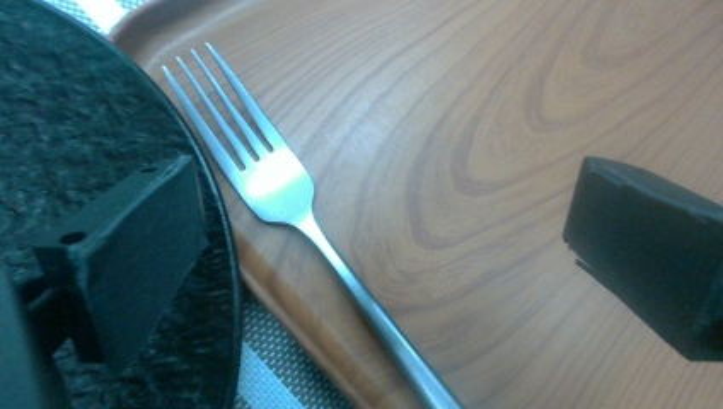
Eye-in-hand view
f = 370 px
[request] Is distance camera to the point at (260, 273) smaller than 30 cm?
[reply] Yes.
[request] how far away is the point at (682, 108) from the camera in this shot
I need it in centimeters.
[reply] ~17.7 cm.
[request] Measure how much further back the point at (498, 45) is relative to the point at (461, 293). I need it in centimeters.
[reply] ~3.0 cm.
